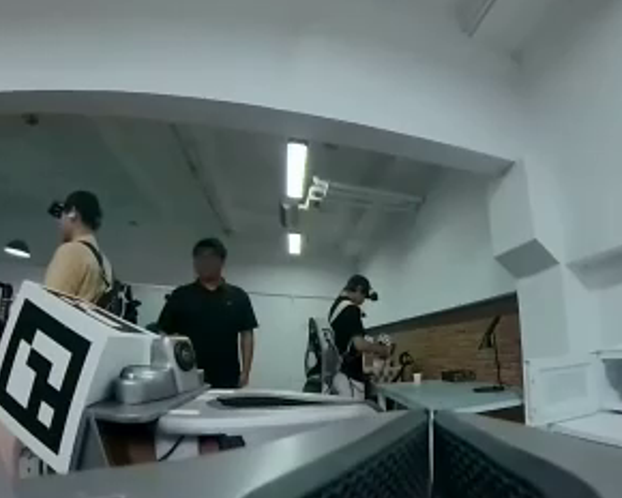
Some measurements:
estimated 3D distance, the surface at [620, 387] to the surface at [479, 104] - 1.8 m.
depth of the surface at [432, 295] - 3.3 m.
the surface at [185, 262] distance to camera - 7.0 m.
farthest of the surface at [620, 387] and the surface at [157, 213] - The surface at [157, 213].
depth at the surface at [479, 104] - 1.7 m.
